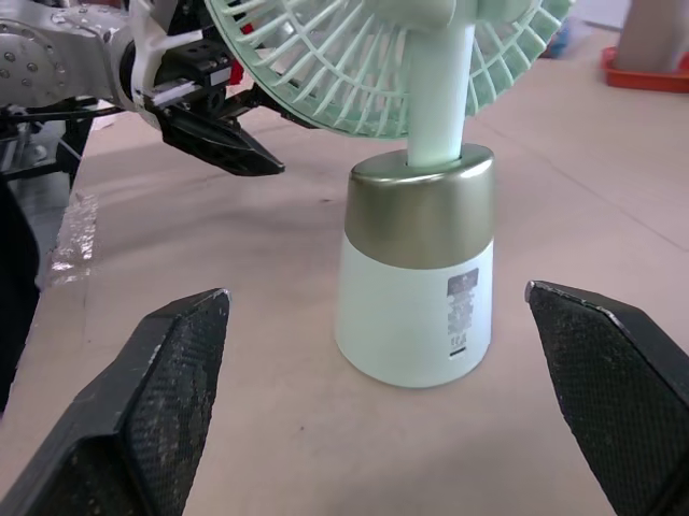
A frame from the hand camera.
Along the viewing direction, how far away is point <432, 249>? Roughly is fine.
Its depth is about 16 centimeters.
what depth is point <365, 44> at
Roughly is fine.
I'd say 14 centimeters.
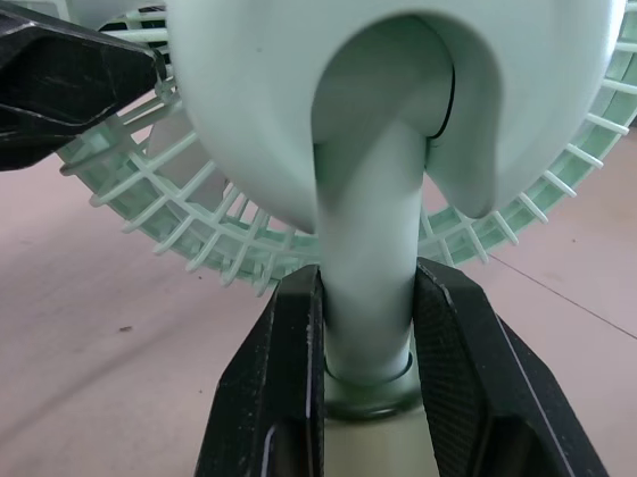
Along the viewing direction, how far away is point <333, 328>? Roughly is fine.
Its depth is about 9 centimeters.
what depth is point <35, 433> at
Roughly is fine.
I'd say 19 centimeters.
